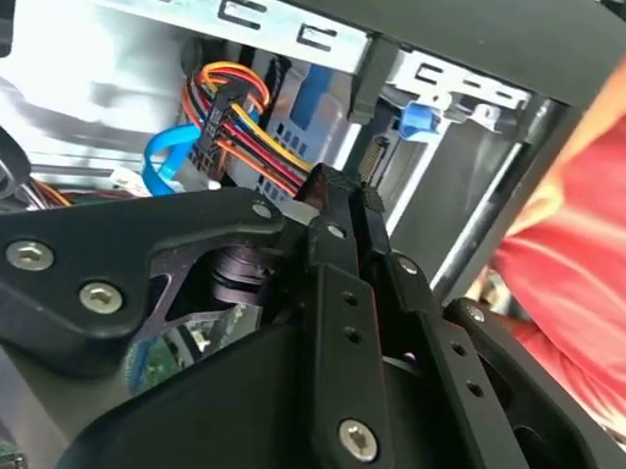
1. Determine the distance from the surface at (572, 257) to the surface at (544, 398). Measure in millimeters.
~676mm
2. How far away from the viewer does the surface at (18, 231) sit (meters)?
~0.072m
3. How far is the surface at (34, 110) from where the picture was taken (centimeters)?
~25.4cm
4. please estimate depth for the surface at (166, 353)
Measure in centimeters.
~34.9cm
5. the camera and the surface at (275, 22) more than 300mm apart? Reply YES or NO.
NO
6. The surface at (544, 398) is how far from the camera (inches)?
~3.8in
